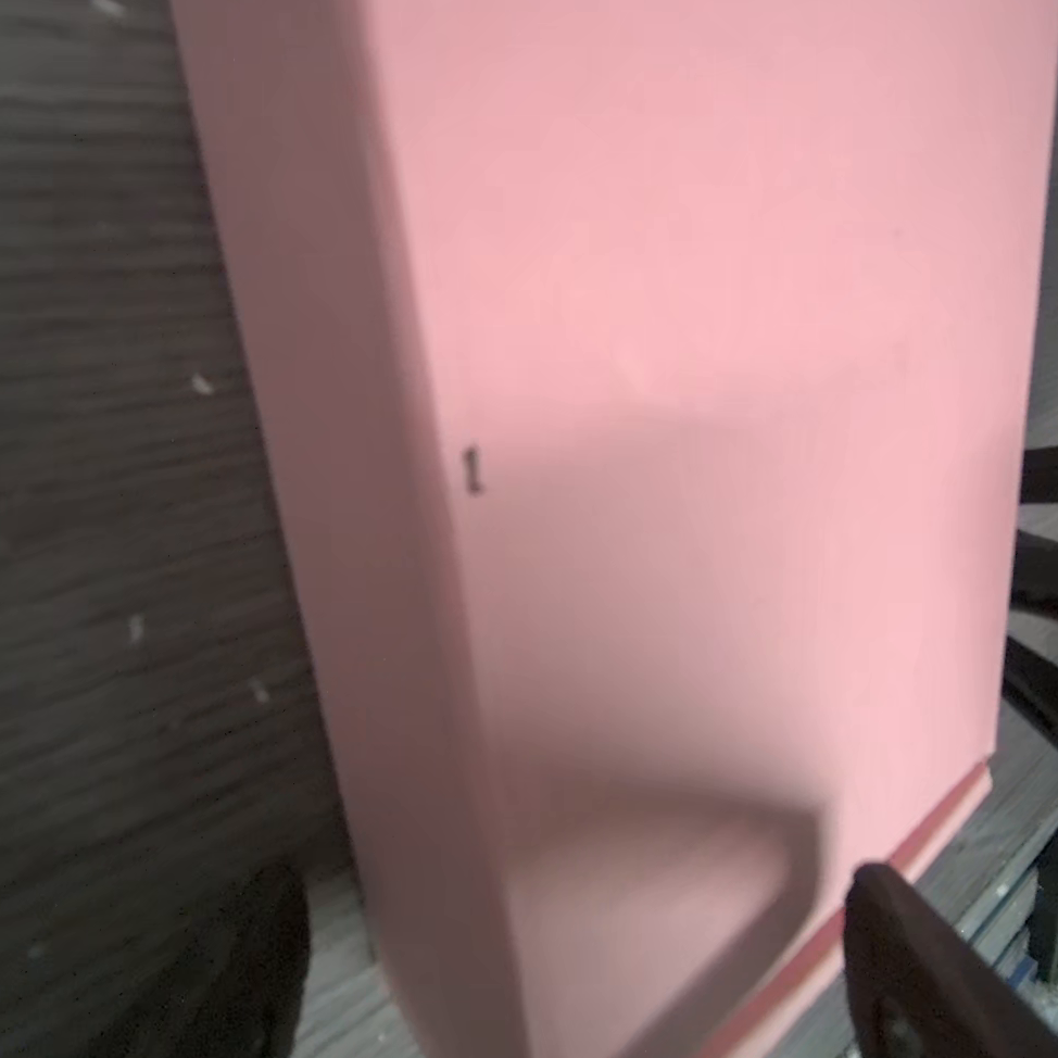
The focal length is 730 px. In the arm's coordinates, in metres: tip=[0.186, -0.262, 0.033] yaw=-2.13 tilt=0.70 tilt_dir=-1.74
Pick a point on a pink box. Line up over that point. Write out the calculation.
Pink box: pixel (622, 141)
Spot straight below the gripper: (560, 917)
Error right in the image ≈ -0.006 m (measured in the arm's xy plane; from this camera angle, the point appears right of the landing spot)
Error up in the image ≈ 0.083 m
Image right, in the arm's axes = (cos(yaw), sin(yaw)) = (cos(-2.13), sin(-2.13)) = (-0.531, -0.848)
Image up, in the arm's axes = (-sin(yaw), cos(yaw)) = (0.848, -0.531)
Move = error right · image right + error up · image up = -0.006 · (-0.531, -0.848) + 0.083 · (0.848, -0.531) = (0.074, -0.039) m
Target = tip + move = (0.186, -0.262) + (0.074, -0.039) = (0.260, -0.301) m
Length of the move = √(0.074² + (-0.039)²) = 0.084 m
Lined up before the move (within 0.02 m)? 0.084 ≥ 0.02, so no
